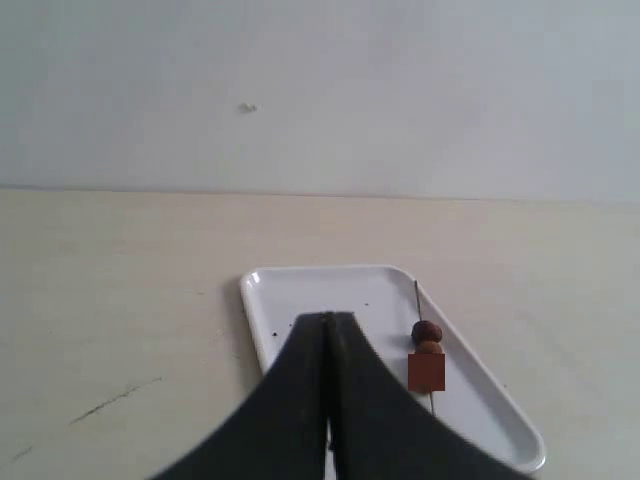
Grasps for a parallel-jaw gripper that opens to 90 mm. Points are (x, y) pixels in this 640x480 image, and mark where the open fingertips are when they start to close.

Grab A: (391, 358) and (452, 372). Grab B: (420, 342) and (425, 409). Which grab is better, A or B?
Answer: A

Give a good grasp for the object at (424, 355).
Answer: [[391, 367], [453, 378]]

